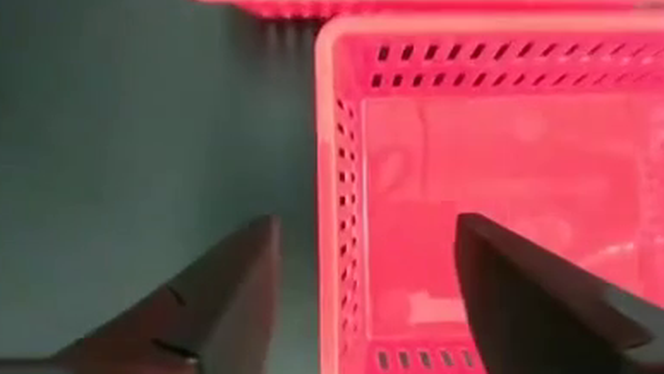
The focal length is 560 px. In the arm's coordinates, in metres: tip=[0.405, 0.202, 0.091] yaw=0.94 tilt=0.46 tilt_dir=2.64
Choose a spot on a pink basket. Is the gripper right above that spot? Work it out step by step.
Pink basket: pixel (589, 215)
Spot straight below the gripper: (373, 227)
Offset right in the image ≈ 0.077 m
Offset up in the image ≈ 0.004 m
Image right, in the arm's axes = (cos(yaw), sin(yaw)) = (cos(0.94), sin(0.94)) = (0.590, 0.808)
Image up, in the arm's axes = (-sin(yaw), cos(yaw)) = (-0.808, 0.590)
Move = offset right · image right + offset up · image up = 0.077 · (0.590, 0.808) + 0.004 · (-0.808, 0.590) = (0.042, 0.065) m
Target = tip + move = (0.405, 0.202) + (0.042, 0.065) = (0.447, 0.267) m
Distance to move = √(0.042² + 0.065²) = 0.077 m
Lined up (within 0.02 m)? 0.077 ≥ 0.02, so no
